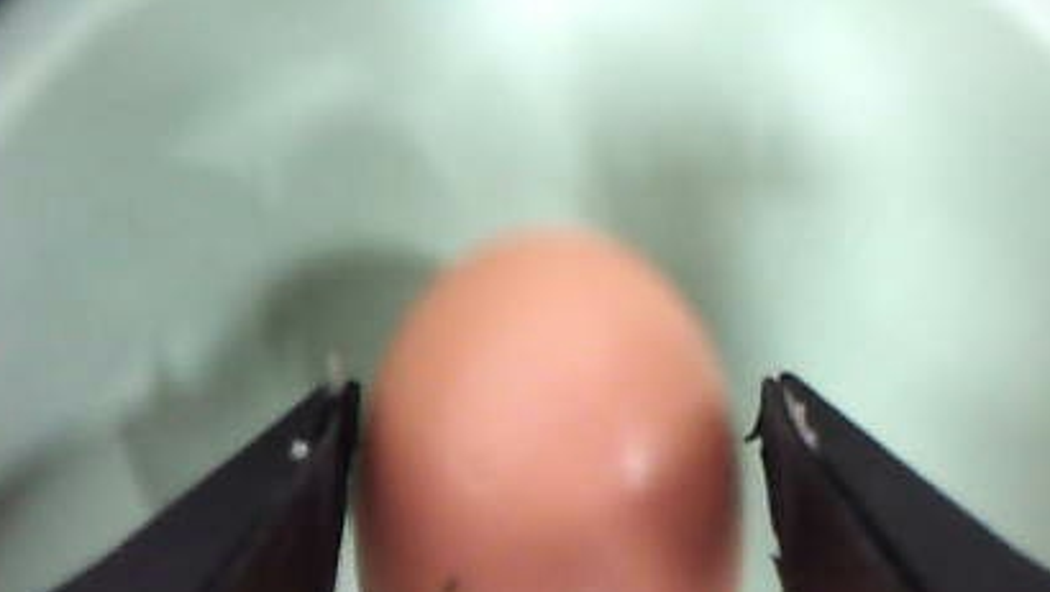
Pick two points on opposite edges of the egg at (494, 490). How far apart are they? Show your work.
True size ~ 3.4 cm
Opposite edges: (357, 490), (736, 490)
Apparent size = 736 - 357 = 379 px
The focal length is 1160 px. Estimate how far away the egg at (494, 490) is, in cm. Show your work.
Distance from the camera = focal length * true size / apparent size = 1160 * 3.4 / 379 = 10.4 cm
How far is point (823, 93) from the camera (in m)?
0.141
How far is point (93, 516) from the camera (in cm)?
12.8
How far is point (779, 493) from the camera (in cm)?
11.6
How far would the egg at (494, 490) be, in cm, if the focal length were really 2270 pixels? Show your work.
Distance from the camera = focal length * true size / apparent size = 2270 * 3.4 / 379 = 20.4 cm
